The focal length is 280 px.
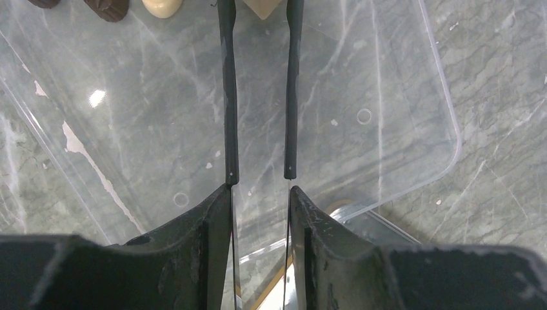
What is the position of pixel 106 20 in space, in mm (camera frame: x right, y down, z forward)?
(-102, -84, 169)

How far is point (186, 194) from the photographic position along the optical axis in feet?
0.656

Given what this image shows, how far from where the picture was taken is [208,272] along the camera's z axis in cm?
9.0

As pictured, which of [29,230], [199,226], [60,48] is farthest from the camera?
[29,230]

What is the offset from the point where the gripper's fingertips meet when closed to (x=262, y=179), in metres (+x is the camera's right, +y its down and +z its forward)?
(-0.001, -0.001, 0.053)

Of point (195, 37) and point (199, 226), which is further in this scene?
point (195, 37)

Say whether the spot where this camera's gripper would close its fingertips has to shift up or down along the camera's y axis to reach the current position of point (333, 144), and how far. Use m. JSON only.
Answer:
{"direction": "up", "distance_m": 0.026}

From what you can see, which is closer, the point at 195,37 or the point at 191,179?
the point at 195,37

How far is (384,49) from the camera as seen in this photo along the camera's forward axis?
18.8cm

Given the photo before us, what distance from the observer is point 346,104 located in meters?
0.195

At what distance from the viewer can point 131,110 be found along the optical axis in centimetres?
18.4

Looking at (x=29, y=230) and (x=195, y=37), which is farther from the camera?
(x=29, y=230)

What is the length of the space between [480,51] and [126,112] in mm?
248

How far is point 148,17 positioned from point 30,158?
124 millimetres

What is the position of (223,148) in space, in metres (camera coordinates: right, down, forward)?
(-0.034, -0.006, 0.195)

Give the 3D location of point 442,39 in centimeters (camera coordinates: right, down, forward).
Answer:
(11.7, -8.1, 19.0)

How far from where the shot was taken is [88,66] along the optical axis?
0.176 meters

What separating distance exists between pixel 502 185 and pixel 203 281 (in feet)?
0.804

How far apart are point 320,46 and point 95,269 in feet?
0.591

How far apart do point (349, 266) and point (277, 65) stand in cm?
16.2

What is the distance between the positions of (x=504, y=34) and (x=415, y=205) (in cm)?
13.6

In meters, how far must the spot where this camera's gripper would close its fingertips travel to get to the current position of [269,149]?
0.053

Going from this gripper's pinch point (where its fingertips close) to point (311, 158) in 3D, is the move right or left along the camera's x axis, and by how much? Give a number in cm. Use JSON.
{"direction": "right", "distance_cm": 3.4}

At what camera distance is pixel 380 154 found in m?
0.205

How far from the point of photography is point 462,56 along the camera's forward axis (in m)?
0.194

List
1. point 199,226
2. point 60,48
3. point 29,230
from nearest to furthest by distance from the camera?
1. point 199,226
2. point 60,48
3. point 29,230

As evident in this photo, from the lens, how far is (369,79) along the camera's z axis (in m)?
0.192
